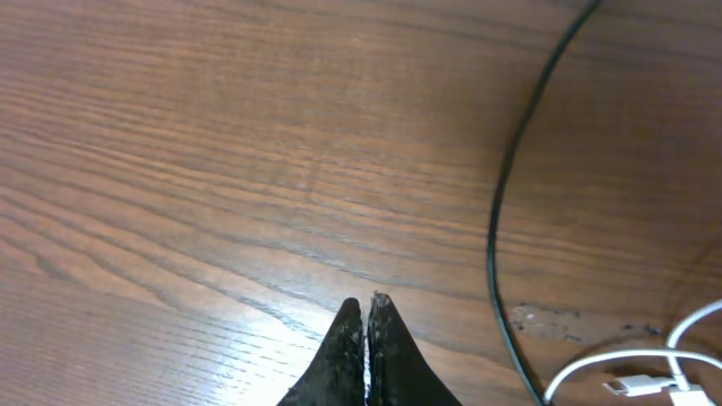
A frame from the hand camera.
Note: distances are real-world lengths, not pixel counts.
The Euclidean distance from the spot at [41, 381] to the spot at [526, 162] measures 34.3 centimetres.
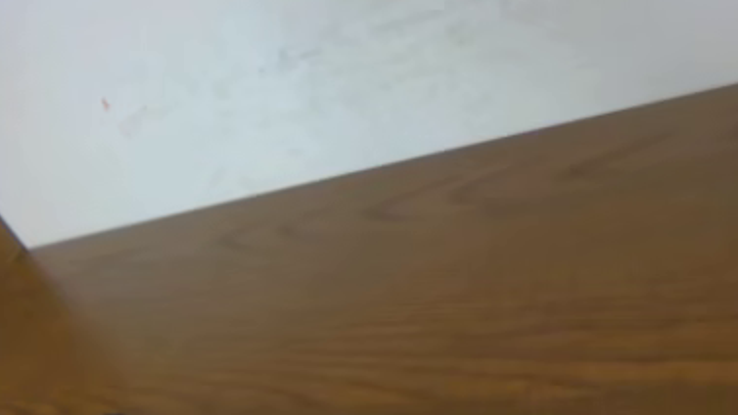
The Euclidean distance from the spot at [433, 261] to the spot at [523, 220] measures 7.8 centimetres.
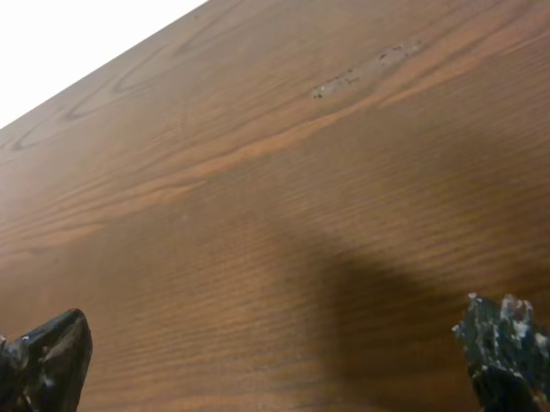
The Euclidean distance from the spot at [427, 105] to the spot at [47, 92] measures 60.9 centimetres.
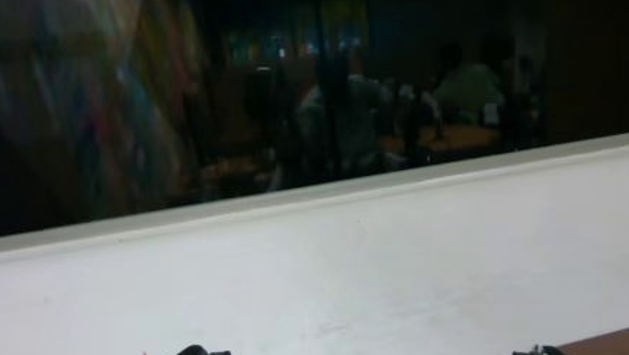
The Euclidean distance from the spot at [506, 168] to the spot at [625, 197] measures 24.8 centimetres.
